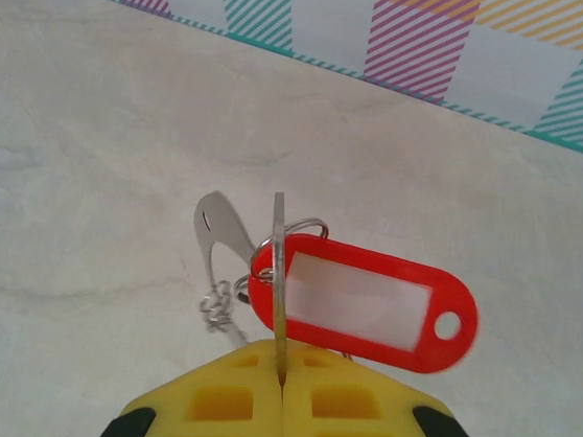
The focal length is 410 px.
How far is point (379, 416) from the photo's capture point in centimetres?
6.4

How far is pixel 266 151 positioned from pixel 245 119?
4.6 cm

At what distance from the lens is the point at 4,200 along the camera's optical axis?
0.369m

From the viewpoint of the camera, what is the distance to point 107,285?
327 mm

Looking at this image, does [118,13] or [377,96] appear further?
[118,13]

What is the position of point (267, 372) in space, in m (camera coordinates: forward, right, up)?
(0.076, -0.004, -0.028)

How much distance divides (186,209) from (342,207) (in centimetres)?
13.6

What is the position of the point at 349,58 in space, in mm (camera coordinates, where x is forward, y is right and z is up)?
(433, 61, 170)

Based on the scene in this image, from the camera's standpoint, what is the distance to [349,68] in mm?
445

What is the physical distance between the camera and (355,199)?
0.358 m

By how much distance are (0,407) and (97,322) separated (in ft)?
0.273

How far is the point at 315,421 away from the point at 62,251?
1.130ft

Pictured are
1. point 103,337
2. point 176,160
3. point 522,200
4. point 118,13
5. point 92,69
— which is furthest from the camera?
point 118,13

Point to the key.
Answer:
(364, 305)

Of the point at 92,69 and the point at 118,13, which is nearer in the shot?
the point at 92,69

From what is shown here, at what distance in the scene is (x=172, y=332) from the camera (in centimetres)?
30.7

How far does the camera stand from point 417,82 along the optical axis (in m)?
0.419

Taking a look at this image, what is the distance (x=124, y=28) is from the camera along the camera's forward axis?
0.484 metres
